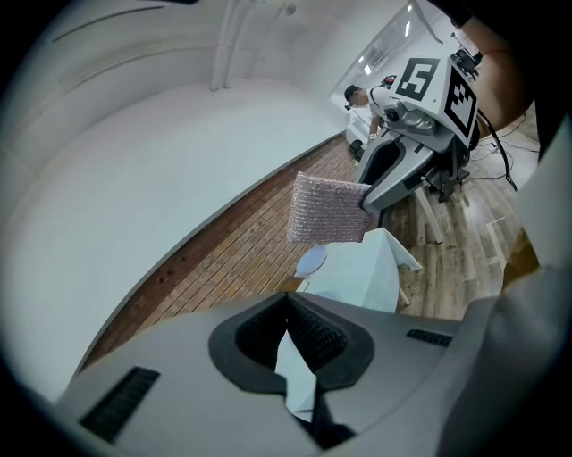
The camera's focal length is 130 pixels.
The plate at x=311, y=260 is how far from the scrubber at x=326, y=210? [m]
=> It's about 0.785 m.
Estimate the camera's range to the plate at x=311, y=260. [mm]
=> 885 mm.
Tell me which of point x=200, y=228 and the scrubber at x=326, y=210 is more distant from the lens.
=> Point x=200, y=228 is the more distant one.
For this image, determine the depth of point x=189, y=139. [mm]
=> It's roughly 742 mm from the lens.
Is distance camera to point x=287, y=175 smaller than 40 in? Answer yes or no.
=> no
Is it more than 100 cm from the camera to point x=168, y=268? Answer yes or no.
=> no
